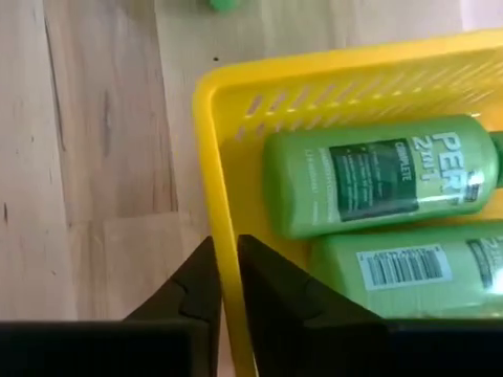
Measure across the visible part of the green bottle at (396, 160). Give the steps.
True size ≈ 3.1 cm
Opposite edges: (392, 123), (403, 222)
Apparent size = √((403 − 392)² + (222 − 123)²) = 100 px
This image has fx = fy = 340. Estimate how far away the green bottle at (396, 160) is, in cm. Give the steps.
Depth = focal length × true size / apparent size = 340 × 3.1 / 100 = 10.5 cm
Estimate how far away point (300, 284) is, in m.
0.070
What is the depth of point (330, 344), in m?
0.047
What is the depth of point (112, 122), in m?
0.138
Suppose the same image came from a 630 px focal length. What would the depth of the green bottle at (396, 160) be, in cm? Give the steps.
Depth = focal length × true size / apparent size = 630 × 3.1 / 100 = 19.5 cm
